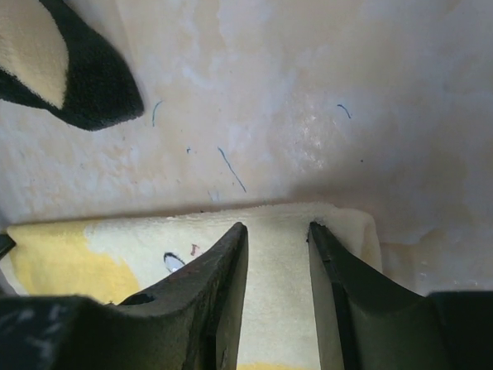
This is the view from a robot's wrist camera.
* **the towel located at column 101, row 260 distance along gripper axis:** 53 millimetres
* **the towel located at column 101, row 260 side-to-side offset:** left 146 millimetres
